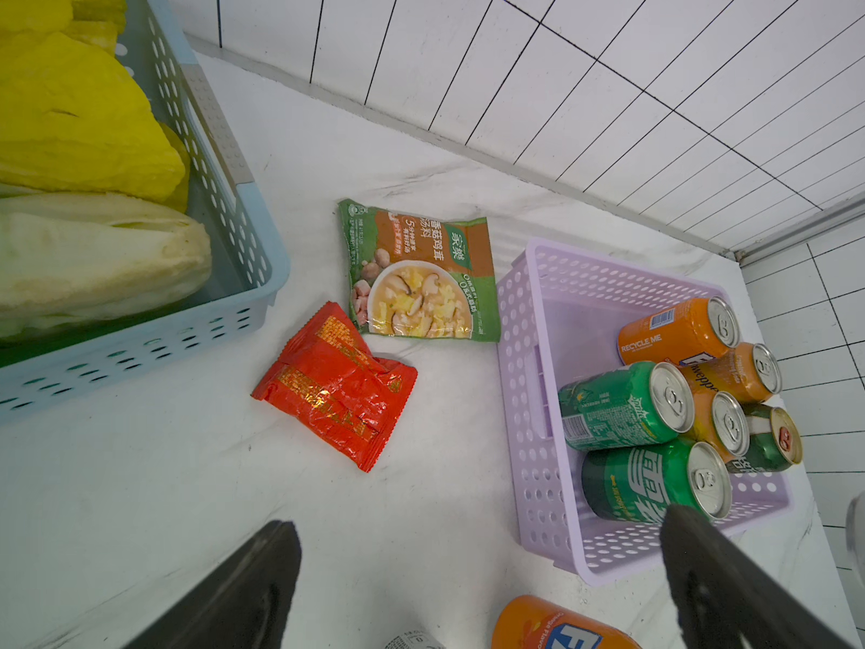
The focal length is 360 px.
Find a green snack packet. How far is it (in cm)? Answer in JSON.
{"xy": [421, 273], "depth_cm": 33.8}
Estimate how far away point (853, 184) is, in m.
0.58
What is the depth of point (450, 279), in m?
0.35
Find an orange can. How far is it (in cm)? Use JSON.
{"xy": [687, 334], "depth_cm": 37.6}
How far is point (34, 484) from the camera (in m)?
0.20
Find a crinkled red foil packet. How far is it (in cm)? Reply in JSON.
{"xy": [345, 390], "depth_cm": 26.6}
